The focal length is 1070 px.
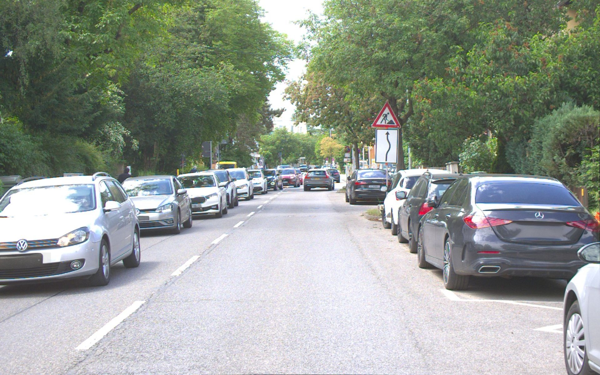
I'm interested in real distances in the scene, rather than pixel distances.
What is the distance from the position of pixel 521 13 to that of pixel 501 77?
308cm

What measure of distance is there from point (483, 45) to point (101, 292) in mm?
17391

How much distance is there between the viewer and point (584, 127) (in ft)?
73.9

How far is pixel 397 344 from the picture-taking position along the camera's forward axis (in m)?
9.29

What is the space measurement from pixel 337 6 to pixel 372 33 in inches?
61.7

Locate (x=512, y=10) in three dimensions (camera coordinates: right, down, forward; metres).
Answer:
(5.72, -4.59, 28.52)

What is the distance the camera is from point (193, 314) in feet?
36.6

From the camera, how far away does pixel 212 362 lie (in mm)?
8392

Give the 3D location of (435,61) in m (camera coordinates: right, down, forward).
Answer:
(3.64, -3.23, 28.33)

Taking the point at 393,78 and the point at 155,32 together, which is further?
the point at 155,32

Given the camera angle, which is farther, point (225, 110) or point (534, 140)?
point (225, 110)

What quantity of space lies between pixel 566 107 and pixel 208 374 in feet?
62.3

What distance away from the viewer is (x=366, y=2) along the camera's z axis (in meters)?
29.4

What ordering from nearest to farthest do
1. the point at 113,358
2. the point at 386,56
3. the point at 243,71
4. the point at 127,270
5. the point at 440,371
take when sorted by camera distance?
the point at 440,371 < the point at 113,358 < the point at 127,270 < the point at 386,56 < the point at 243,71

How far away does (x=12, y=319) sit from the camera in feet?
37.4

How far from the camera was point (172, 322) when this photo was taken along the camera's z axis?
34.6ft

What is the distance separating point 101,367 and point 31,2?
25.4 meters

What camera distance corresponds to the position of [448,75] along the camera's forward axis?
31.1 meters

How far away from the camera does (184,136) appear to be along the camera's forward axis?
220ft

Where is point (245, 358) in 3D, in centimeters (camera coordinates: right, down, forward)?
(-42, 139, 857)

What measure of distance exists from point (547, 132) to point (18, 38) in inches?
747

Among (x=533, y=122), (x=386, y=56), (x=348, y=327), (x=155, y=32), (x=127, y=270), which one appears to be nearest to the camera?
(x=348, y=327)

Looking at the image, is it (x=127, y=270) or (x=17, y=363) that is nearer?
(x=17, y=363)
